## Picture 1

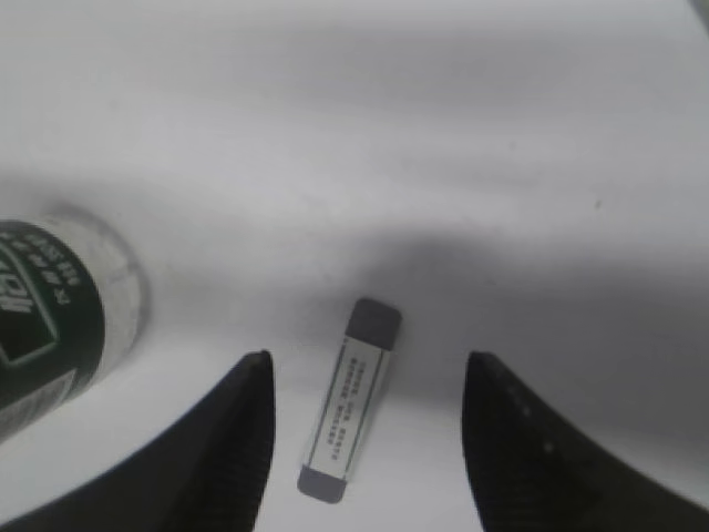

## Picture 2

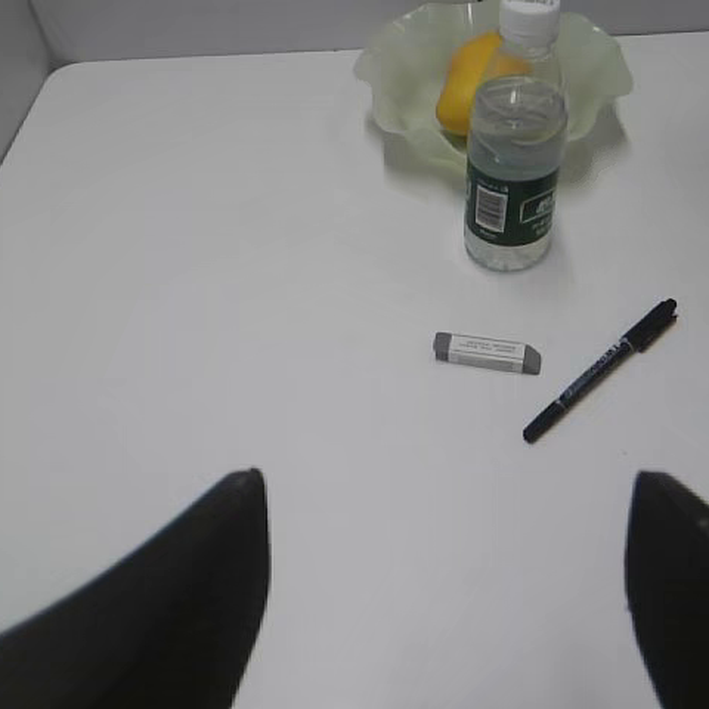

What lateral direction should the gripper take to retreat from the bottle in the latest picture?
left
